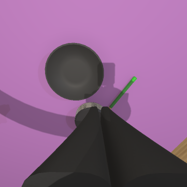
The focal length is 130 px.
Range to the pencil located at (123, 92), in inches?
13.1 in
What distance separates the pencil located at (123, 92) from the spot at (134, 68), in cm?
6.2 cm
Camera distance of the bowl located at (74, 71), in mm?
314 mm
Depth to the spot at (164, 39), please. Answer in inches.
11.5 in
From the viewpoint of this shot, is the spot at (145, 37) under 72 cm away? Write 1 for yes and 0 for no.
1
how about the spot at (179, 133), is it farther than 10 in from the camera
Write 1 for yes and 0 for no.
1
